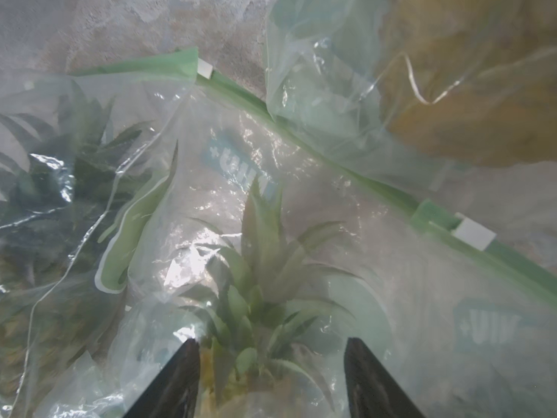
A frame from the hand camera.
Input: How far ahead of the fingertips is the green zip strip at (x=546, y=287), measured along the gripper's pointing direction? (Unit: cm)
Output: 6.3
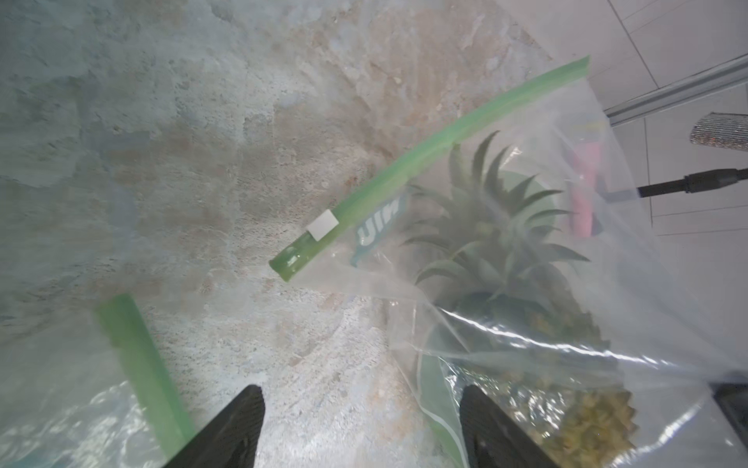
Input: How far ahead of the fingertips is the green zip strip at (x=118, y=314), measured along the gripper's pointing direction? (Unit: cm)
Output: 3.2
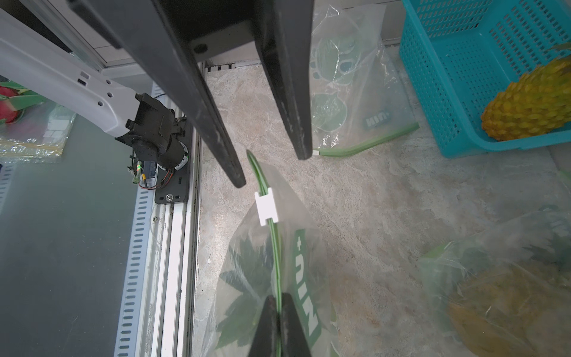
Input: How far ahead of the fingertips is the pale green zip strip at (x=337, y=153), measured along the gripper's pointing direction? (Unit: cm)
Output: 35.1
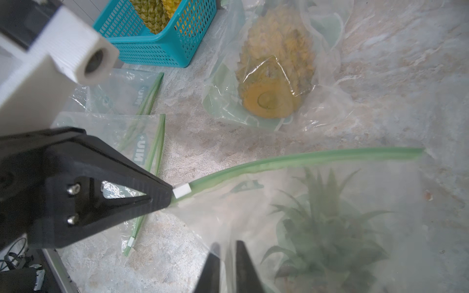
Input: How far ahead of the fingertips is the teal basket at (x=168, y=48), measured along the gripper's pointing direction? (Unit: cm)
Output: 35.9
